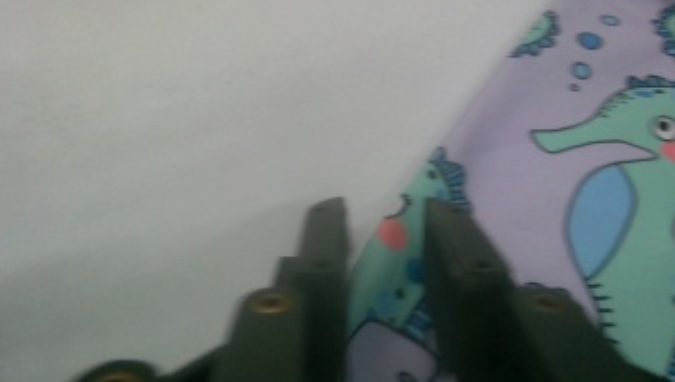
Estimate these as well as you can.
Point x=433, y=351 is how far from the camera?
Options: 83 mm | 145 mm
83 mm
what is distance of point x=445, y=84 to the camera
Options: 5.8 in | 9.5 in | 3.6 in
5.8 in
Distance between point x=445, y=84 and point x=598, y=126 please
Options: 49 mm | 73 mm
49 mm
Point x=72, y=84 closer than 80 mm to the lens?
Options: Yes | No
No
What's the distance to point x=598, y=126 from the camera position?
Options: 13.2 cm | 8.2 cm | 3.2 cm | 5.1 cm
13.2 cm
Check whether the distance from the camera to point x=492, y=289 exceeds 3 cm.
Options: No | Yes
Yes
